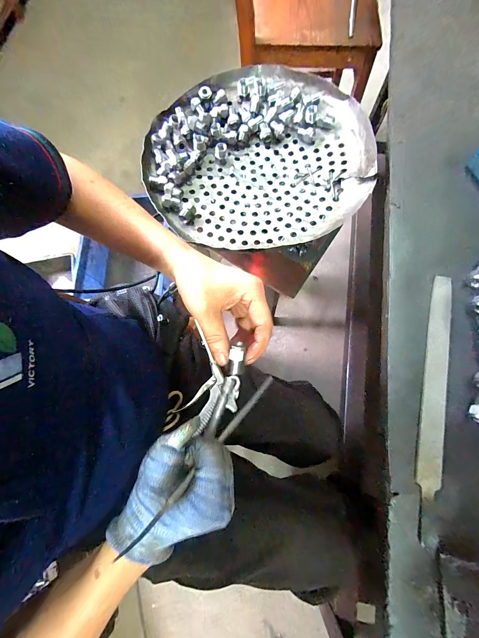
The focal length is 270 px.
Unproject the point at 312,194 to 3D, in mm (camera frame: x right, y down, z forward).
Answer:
(127, -215, 467)

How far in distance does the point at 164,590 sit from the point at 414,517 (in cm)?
85.5

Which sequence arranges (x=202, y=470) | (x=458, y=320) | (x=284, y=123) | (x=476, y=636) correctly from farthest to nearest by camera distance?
1. (x=284, y=123)
2. (x=458, y=320)
3. (x=476, y=636)
4. (x=202, y=470)

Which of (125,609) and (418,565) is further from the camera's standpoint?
(125,609)

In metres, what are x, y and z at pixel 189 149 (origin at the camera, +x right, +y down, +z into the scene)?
(-0.090, -0.305, 0.482)

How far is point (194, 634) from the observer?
721mm

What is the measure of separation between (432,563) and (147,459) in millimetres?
304

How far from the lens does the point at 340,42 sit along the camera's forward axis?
0.70 meters

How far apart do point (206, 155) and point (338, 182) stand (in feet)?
0.80

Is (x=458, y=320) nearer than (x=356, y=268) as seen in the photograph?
Yes

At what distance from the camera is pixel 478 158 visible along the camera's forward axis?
1.242 feet

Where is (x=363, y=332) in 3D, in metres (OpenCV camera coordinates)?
(0.367, 0.041, 0.796)

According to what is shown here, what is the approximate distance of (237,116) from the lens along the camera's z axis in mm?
505

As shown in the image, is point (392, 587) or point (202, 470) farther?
point (392, 587)

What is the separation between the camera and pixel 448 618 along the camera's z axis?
0.835ft

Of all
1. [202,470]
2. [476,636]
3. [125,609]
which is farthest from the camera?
[125,609]

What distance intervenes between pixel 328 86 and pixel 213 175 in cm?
26.5

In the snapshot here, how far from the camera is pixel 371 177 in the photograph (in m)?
0.42

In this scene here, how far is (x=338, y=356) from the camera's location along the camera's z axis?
2.845 feet

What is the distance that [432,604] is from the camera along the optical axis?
0.860 ft

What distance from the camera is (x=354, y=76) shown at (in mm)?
775

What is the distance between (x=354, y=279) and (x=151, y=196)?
616mm

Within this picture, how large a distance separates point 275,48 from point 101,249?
818 millimetres
